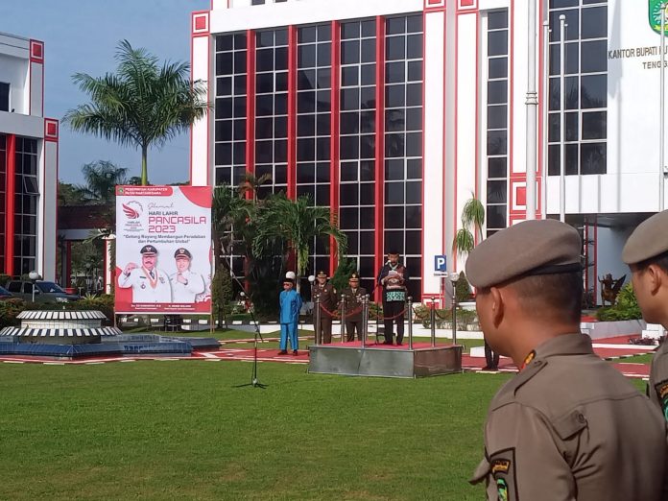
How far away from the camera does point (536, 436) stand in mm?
2148

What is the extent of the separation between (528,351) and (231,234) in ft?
131

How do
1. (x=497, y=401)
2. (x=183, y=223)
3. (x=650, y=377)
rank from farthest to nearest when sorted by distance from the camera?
(x=183, y=223), (x=650, y=377), (x=497, y=401)

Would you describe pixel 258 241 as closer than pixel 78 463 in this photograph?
No

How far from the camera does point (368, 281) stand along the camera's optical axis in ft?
154

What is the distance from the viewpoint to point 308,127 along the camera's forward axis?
48500mm

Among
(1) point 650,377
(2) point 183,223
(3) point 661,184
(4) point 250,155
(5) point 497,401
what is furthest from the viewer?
(4) point 250,155

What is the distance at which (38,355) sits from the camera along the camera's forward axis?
23.5 metres

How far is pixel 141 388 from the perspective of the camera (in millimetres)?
16172

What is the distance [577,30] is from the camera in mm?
43125

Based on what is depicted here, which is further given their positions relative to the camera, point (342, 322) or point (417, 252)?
point (417, 252)

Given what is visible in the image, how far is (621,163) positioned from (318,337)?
80.3 feet

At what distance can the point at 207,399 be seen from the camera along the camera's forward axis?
14445 millimetres

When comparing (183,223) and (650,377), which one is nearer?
(650,377)

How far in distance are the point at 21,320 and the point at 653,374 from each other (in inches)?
940

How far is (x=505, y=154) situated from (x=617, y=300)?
36.0 feet

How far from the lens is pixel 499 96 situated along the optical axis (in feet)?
147

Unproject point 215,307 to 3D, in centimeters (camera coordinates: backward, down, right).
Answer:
(-3691, 190, -395)

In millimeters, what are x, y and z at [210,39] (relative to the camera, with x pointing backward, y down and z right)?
(-50062, -9518, -5572)

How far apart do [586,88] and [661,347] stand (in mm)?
41090

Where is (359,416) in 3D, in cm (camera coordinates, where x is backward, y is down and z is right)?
(-1284, 192, 29)

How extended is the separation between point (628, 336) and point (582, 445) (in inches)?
1240

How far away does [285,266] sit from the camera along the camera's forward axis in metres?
43.9
